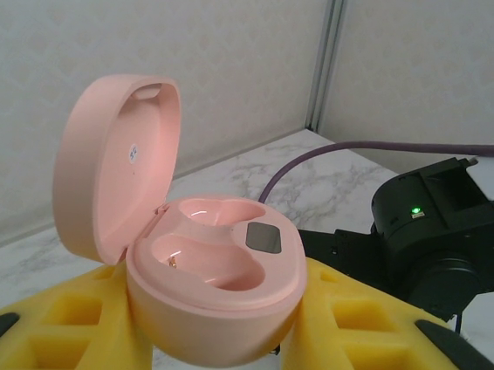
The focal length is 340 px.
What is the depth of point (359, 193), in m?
0.695
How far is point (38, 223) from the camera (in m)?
0.605
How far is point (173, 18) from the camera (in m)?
0.574
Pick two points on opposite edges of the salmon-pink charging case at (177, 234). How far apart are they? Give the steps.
Actual span ≈ 5.9 cm
Opposite edges: (73, 109), (273, 348)
Span in pixels = sqrt((273 - 73)^2 + (348 - 109)^2) = 312 px
